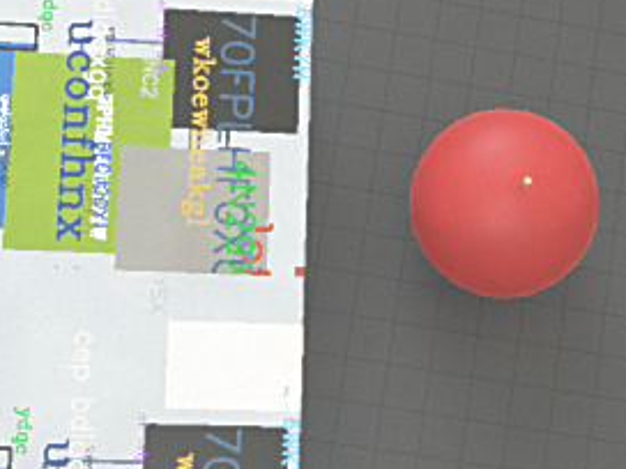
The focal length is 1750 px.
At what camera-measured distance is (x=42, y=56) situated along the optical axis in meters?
0.589

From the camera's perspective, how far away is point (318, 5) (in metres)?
0.681

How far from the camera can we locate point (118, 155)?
1.920 ft

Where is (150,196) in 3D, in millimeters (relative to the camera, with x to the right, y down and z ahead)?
(-53, -13, 584)

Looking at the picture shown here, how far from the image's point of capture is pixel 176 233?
582 millimetres

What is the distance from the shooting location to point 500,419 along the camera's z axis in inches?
25.95

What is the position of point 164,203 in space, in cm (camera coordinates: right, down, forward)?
(-4.9, -1.0, 58.4)

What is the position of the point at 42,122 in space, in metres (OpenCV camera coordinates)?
(-0.089, -0.037, 0.585)

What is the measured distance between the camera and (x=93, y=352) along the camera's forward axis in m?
0.573

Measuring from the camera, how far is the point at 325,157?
2.200ft

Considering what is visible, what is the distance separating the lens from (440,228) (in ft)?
2.030

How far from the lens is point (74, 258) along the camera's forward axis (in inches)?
22.76
